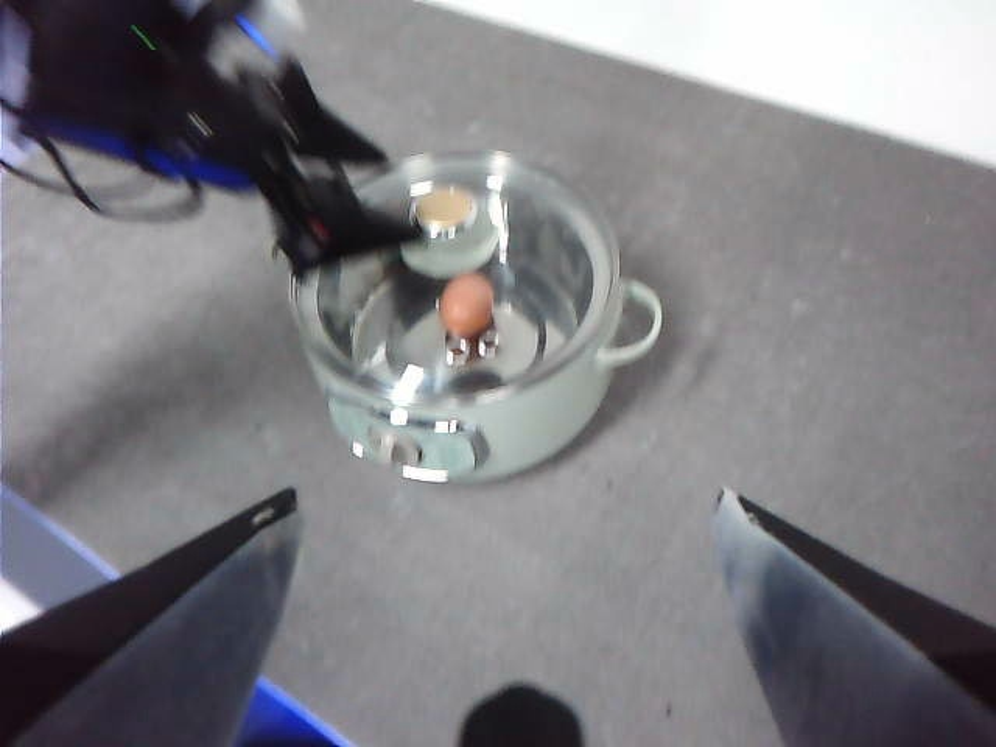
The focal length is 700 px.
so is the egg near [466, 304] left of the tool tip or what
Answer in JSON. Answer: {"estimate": true}
